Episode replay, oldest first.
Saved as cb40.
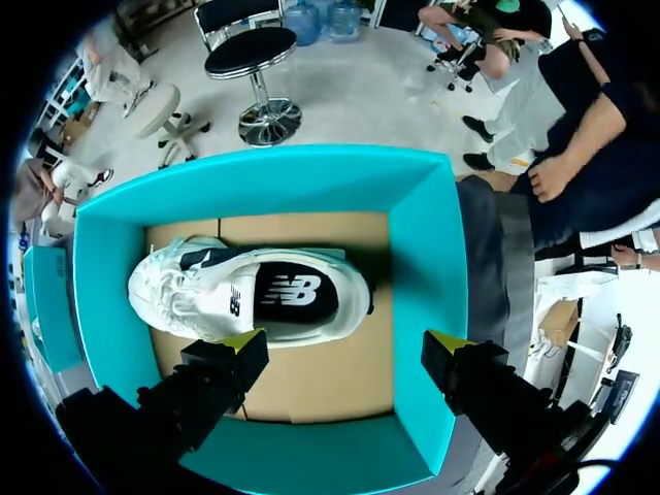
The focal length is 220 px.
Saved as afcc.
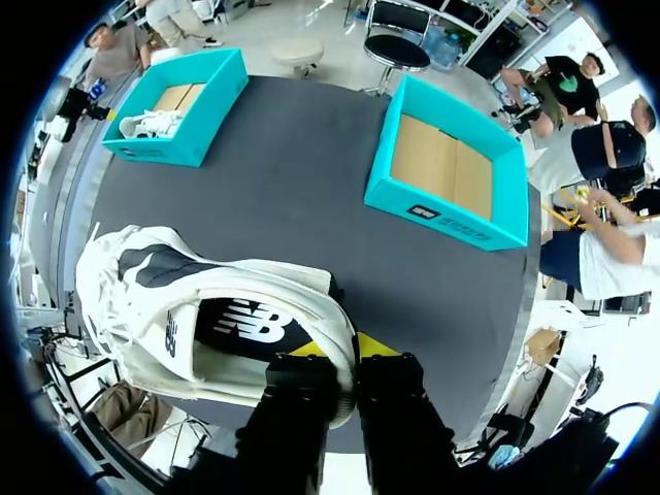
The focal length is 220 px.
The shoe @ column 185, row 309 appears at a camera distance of 9 centimetres.
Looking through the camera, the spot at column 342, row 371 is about 8 centimetres away.
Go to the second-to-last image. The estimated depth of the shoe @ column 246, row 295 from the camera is 14 centimetres.
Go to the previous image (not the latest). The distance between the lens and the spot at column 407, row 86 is 118 centimetres.
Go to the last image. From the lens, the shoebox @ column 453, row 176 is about 49 centimetres away.
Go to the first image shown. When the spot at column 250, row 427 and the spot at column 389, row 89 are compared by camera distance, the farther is the spot at column 389, row 89.
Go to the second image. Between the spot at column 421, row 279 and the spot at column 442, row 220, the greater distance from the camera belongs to the spot at column 421, row 279.
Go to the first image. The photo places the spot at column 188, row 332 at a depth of 14 centimetres.
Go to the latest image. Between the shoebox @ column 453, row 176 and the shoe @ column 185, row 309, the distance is 59 centimetres.
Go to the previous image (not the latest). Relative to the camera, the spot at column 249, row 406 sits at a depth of 22 centimetres.
